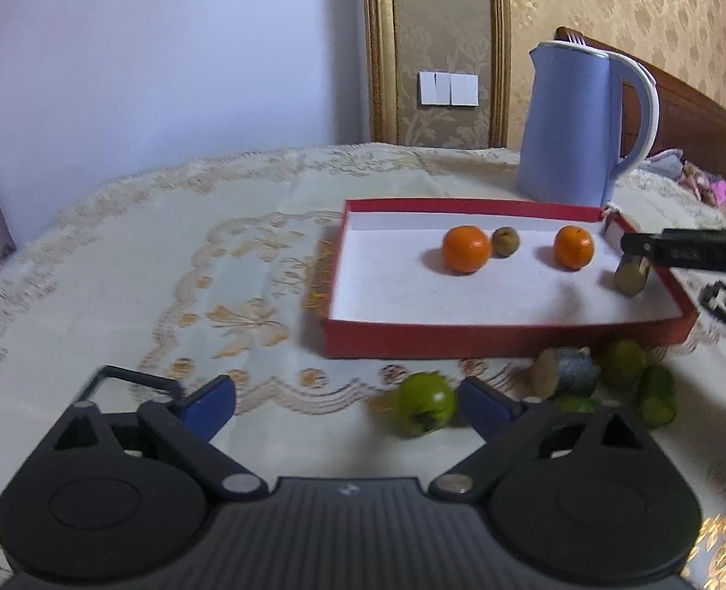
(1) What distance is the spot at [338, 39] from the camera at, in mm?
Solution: 784 mm
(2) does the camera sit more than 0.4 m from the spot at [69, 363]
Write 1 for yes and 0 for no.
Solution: 0
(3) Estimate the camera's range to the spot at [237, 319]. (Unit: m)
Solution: 0.277 m
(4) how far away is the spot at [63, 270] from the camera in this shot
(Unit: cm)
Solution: 35.0 cm
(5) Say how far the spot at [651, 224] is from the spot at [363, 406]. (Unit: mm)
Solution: 513 mm
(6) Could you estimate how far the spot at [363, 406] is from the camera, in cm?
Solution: 21.3 cm
